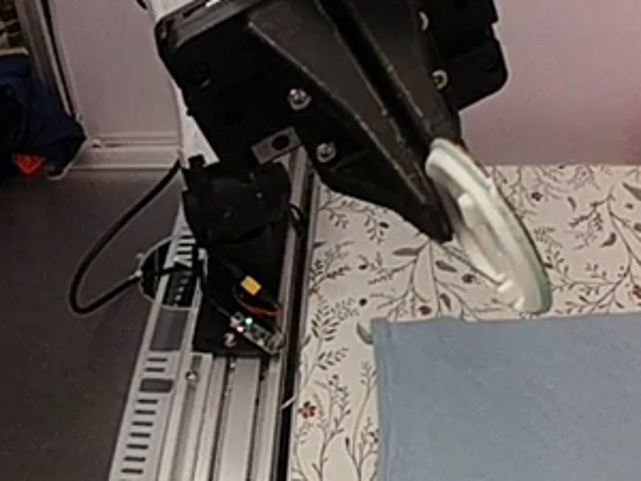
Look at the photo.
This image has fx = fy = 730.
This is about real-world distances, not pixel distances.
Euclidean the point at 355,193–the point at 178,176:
62 cm.
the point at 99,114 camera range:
84 cm.
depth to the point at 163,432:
58 cm.
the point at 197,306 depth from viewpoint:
67 cm.
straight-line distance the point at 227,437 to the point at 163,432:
5 cm.
